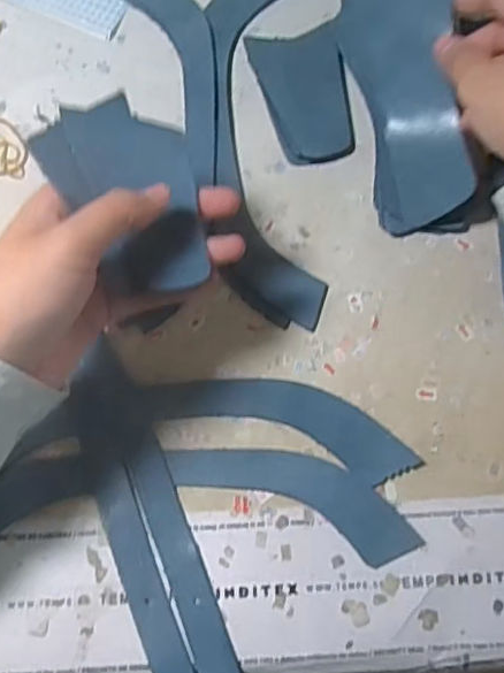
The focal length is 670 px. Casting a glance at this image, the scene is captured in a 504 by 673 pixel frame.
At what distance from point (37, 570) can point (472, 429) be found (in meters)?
0.228

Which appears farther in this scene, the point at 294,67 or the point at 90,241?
the point at 294,67

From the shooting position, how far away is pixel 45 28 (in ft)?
1.331

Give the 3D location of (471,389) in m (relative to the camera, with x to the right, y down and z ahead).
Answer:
(0.115, 0.028, 0.360)

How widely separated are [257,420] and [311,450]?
31 mm

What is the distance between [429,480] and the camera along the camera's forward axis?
1.125 feet

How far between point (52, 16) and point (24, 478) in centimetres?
28.5

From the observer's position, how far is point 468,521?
1.107 feet

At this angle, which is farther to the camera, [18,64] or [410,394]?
[18,64]

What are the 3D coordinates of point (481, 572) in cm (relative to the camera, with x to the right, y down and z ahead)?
(11.0, 11.3, 33.2)

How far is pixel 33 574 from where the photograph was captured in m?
0.313

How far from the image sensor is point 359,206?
0.391 m

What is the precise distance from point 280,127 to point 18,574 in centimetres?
28.3

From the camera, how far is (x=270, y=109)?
39.9 centimetres

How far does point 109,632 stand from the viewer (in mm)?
309

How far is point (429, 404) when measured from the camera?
1.170 feet

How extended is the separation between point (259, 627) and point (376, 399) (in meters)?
0.127

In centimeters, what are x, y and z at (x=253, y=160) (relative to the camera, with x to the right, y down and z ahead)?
(0.1, -10.4, 39.2)

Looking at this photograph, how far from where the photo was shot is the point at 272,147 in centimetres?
39.5

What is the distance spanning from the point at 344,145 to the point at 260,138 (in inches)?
1.96

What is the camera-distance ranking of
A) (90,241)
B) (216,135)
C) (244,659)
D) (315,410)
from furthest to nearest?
(216,135), (315,410), (244,659), (90,241)

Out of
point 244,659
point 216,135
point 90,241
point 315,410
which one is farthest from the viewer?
point 216,135

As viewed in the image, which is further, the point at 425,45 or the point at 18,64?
the point at 18,64
